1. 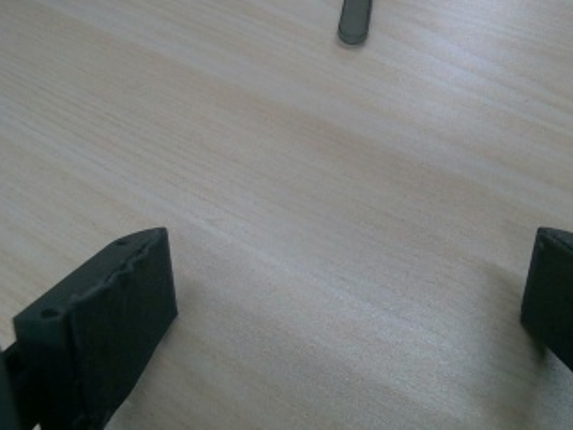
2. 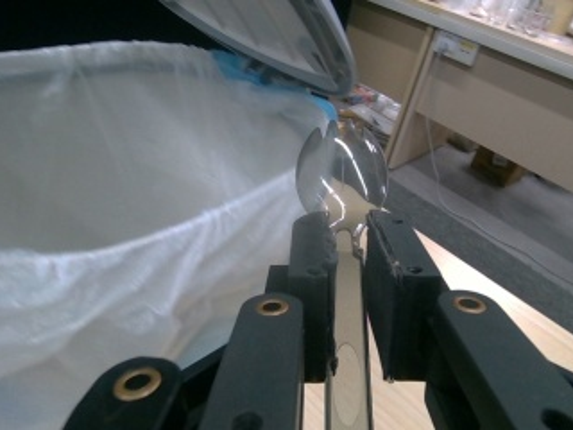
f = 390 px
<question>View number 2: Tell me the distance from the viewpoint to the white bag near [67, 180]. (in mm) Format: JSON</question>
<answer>{"estimate_mm": 298}</answer>
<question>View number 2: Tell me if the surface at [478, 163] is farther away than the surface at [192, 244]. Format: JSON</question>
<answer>{"estimate": true}</answer>
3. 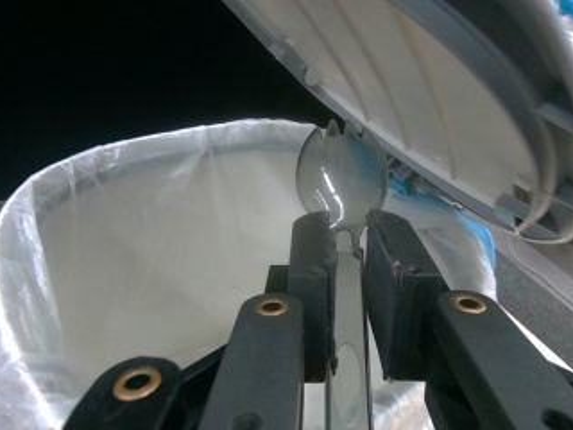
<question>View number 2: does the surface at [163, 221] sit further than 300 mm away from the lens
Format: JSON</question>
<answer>{"estimate": true}</answer>
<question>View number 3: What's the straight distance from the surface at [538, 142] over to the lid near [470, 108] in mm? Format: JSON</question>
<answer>{"estimate_mm": 45}</answer>
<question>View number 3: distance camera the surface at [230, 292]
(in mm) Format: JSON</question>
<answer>{"estimate_mm": 338}</answer>
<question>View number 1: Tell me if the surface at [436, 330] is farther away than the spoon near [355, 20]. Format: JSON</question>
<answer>{"estimate": false}</answer>
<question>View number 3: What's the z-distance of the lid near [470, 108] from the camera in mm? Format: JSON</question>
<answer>{"estimate_mm": 122}</answer>
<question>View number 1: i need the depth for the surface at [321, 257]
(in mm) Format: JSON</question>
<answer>{"estimate_mm": 107}</answer>
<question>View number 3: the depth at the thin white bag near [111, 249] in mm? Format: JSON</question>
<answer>{"estimate_mm": 243}</answer>
